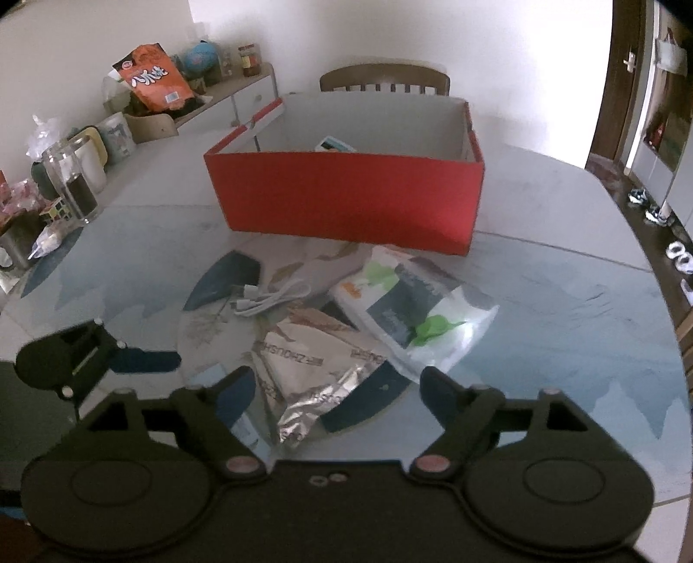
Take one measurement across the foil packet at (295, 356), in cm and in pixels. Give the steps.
Actual size ≈ 7.2 cm
Opposite edges: (268, 329), (340, 402)
Size in the image = √((340 − 268)² + (402 − 329)²) = 103 px
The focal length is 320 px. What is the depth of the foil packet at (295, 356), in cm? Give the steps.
Depth = focal length × actual size ÷ size in the image = 320 × 7.2 ÷ 103 = 22.4 cm
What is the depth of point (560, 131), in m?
0.884
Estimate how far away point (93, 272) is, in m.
0.366
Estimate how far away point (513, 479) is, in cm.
4.7
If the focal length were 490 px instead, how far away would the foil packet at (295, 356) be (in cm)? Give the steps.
Depth = focal length × actual size ÷ size in the image = 490 × 7.2 ÷ 103 = 34.3 cm
